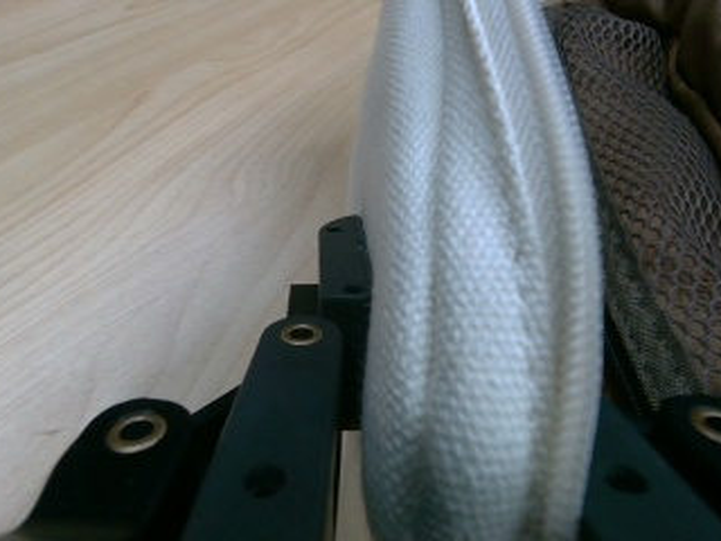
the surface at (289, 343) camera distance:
3in
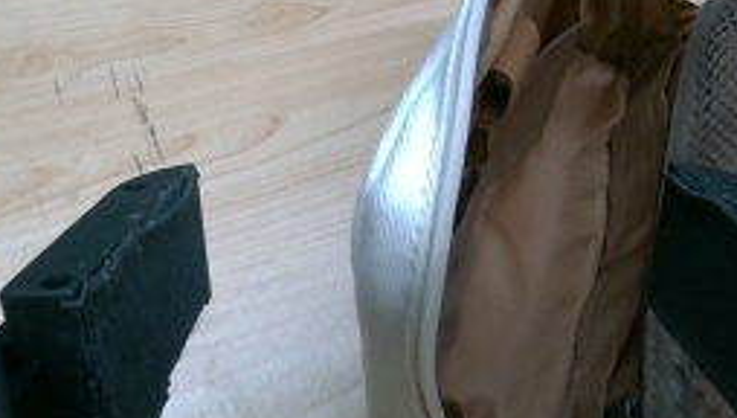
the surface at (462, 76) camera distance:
4in
